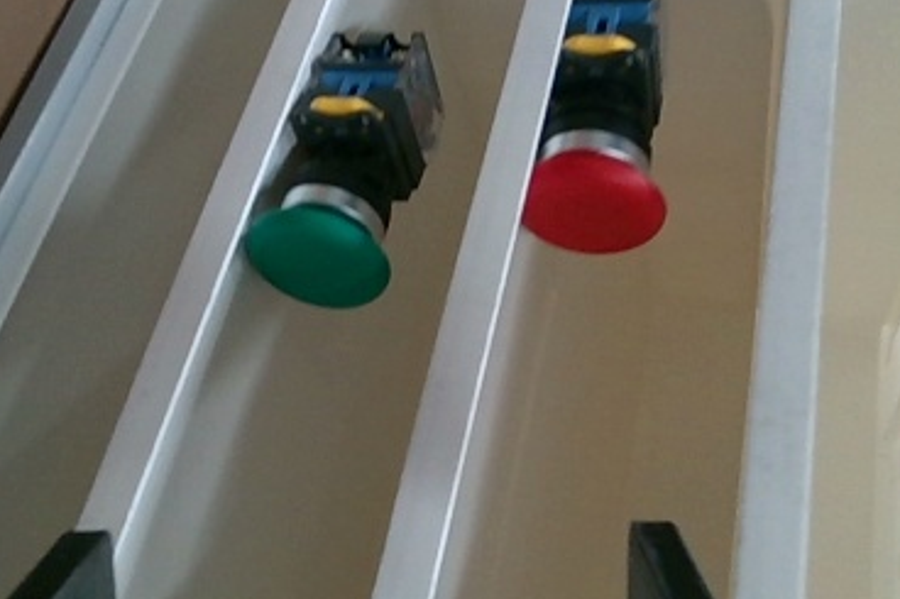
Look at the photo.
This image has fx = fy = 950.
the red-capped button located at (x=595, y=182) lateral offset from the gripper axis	5 cm right
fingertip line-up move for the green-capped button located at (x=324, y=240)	2 cm left; 5 cm up
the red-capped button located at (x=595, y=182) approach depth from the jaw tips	5 cm
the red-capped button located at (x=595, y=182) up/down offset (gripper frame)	6 cm up
